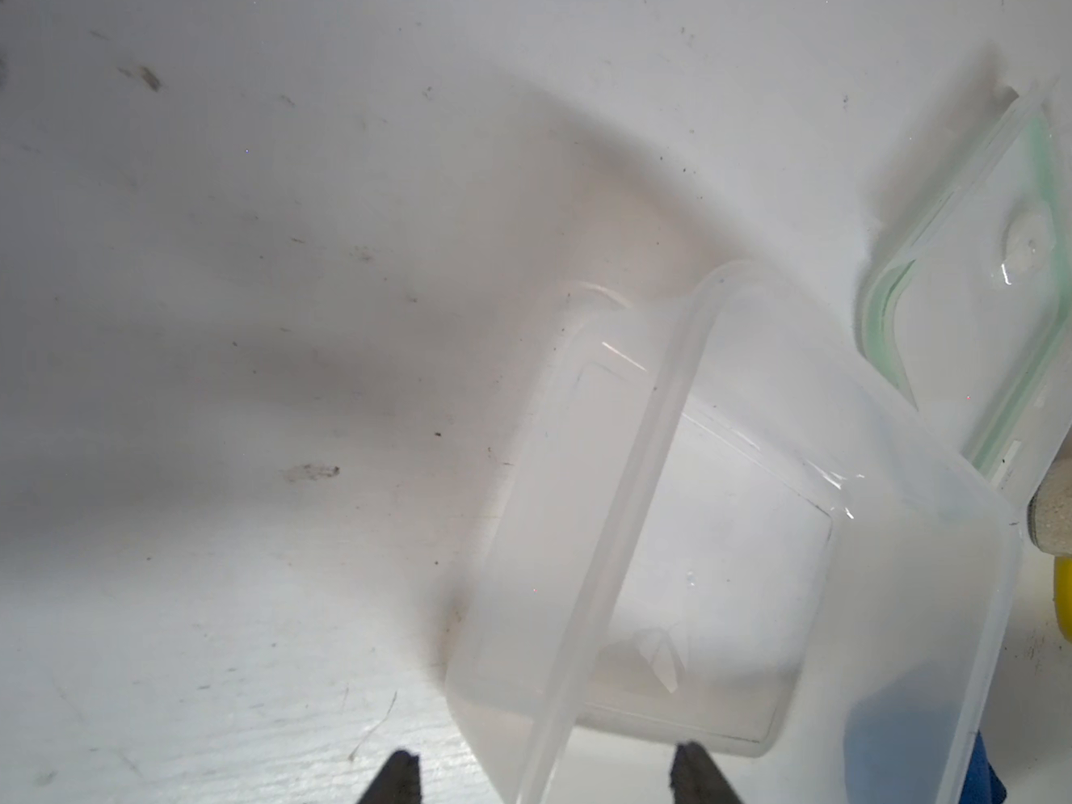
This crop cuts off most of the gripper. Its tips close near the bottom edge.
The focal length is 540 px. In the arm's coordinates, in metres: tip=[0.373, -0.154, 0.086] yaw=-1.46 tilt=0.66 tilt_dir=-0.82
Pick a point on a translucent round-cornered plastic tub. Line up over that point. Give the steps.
Translucent round-cornered plastic tub: pixel (746, 579)
Going straight down, the gripper lands at: (404, 631)
Gap right in the image ~ 0.144 m
Gap up in the image ~ -0.008 m (as if seen from straight overhead; perspective puts the point's pixel above the landing spot)
Image right, in the arm's axes = (cos(yaw), sin(yaw)) = (cos(-1.46), sin(-1.46)) = (0.111, -0.994)
Image up, in the arm's axes = (-sin(yaw), cos(yaw)) = (0.994, 0.111)
Move = gap right * image right + gap up * image up = 0.144 * (0.111, -0.994) + (-0.008) * (0.994, 0.111) = (0.008, -0.144) m
Goal = tip + move = (0.373, -0.154) + (0.008, -0.144) = (0.381, -0.298) m
Length of the move = sqrt(0.008**2 + (-0.144)**2) = 0.144 m
Lined up already (within 0.02 m)? 0.144 >= 0.02, so no
